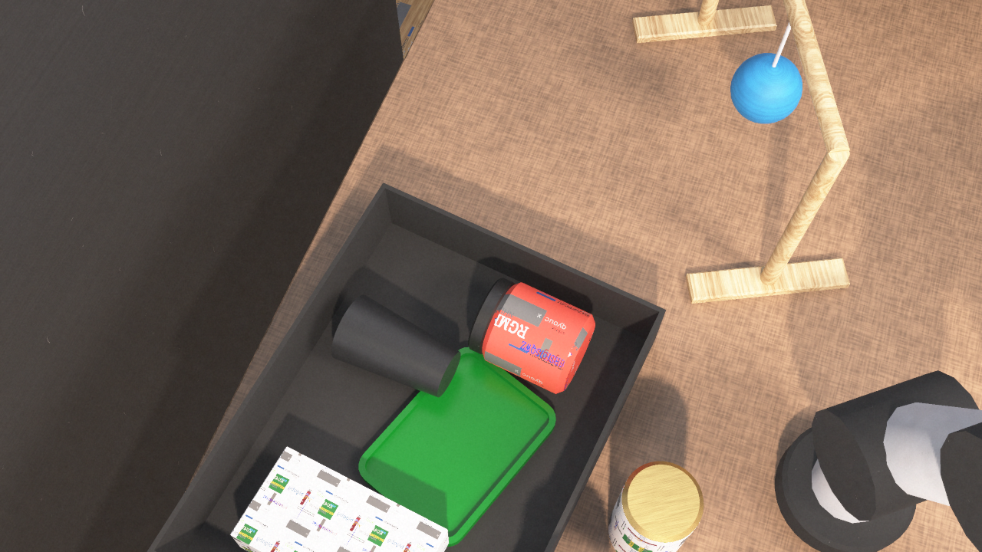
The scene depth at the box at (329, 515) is 89.7cm.
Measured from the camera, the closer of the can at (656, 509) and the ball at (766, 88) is the can.
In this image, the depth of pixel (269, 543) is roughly 88.5cm.
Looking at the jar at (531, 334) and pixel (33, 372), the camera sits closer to the jar at (531, 334).
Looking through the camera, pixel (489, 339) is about 95.1cm away.
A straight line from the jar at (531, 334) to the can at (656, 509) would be 19.7cm long.
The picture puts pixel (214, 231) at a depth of 139.5cm.
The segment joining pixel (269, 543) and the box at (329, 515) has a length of 5.5cm.
